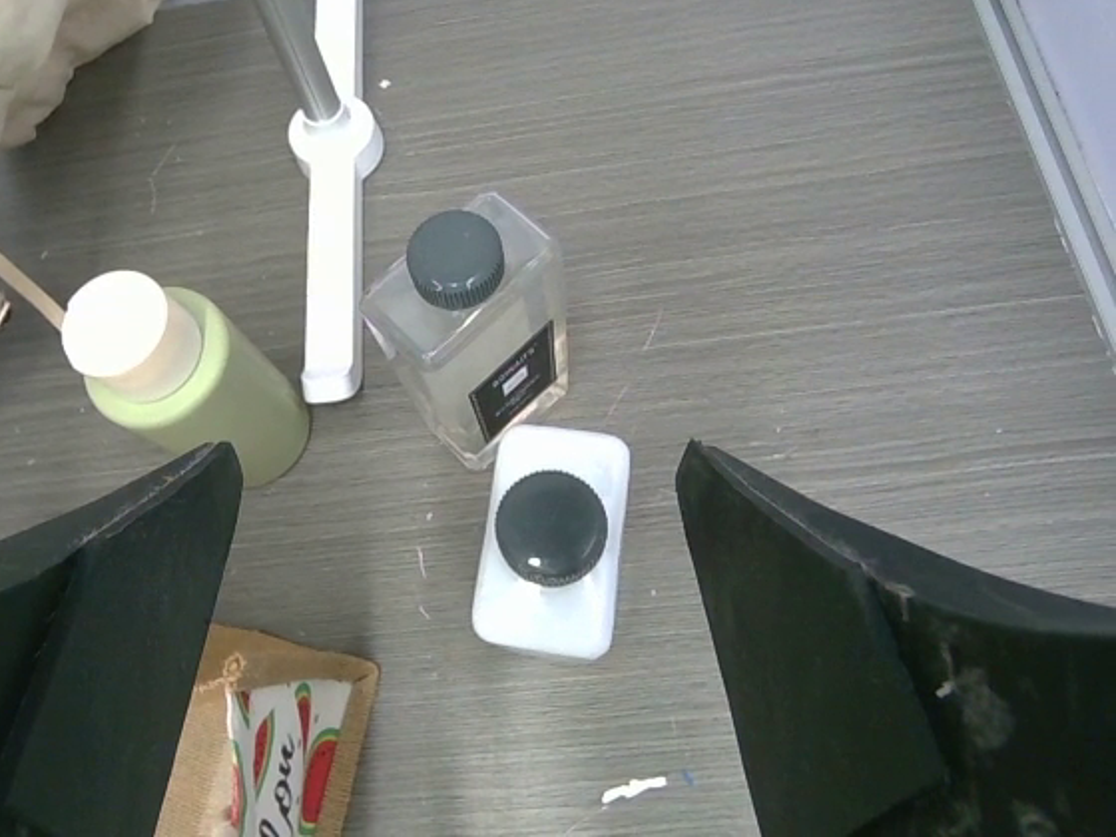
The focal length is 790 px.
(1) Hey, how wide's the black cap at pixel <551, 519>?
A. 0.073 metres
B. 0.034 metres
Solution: B. 0.034 metres
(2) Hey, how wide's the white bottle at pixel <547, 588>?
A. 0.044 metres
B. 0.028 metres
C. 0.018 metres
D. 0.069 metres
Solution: A. 0.044 metres
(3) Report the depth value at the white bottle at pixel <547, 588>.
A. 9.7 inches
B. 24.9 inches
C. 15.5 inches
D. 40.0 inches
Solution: A. 9.7 inches
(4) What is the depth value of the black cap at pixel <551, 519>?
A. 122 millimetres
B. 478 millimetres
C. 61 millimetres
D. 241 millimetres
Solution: D. 241 millimetres
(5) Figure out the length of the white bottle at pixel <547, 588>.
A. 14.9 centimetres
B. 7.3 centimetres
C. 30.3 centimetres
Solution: B. 7.3 centimetres
